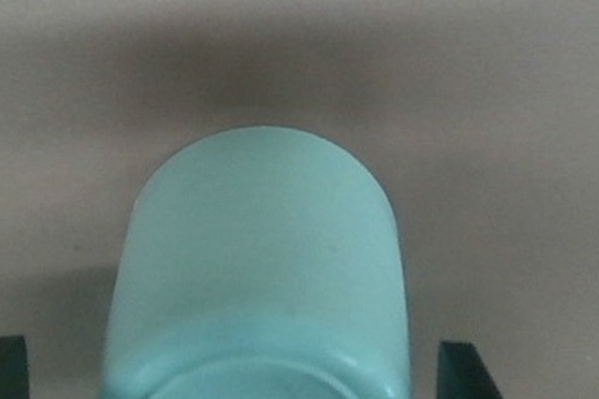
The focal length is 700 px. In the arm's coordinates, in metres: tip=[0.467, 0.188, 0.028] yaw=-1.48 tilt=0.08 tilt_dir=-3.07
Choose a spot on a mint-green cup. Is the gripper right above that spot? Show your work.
Mint-green cup: at (261, 335)
Going straight down, the gripper lands at: (239, 358)
Gap right in the picture ≈ 0.007 m
Gap up in the picture ≈ 0.034 m
Picture right, in the arm's axes = (cos(yaw), sin(yaw)) = (cos(-1.48), sin(-1.48)) = (0.091, -0.996)
Picture up, in the arm's axes = (-sin(yaw), cos(yaw)) = (0.996, 0.091)
Move = gap right × picture right + gap up × picture up = 0.007 × (0.091, -0.996) + 0.034 × (0.996, 0.091) = (0.035, -0.004) m
Target = tip + move = (0.467, 0.188) + (0.035, -0.004) = (0.502, 0.184) m
Length of the move = √(0.035² + (-0.004)²) = 0.035 m
Lined up (within 0.02 m)? 0.035 ≥ 0.02, so no
